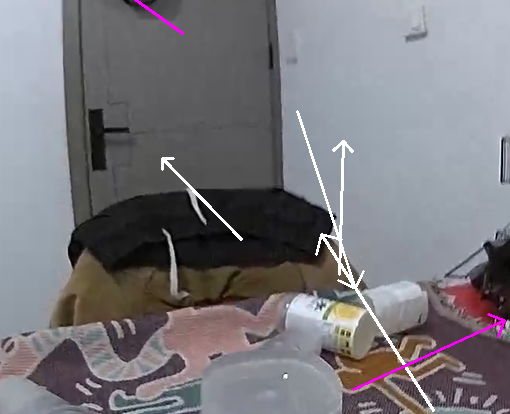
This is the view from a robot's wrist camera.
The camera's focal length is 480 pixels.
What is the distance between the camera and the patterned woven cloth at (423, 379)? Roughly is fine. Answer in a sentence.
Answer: The estimated depth of the patterned woven cloth at (423, 379) from the camera is 0.50m.
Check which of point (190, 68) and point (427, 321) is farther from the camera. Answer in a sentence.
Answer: Out of point (190, 68) and point (427, 321), the one further from the camera is point (190, 68).
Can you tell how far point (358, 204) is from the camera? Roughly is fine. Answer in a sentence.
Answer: Point (358, 204) lies at roughly 1.57m from the camera.
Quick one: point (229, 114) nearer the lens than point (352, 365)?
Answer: No
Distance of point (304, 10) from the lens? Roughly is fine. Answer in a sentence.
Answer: The camera sees point (304, 10) at a depth of 1.74m.
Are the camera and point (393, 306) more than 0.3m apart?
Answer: Yes
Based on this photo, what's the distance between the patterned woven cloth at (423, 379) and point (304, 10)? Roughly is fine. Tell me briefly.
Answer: Straight-line distance, the patterned woven cloth at (423, 379) to point (304, 10): 1.57m.
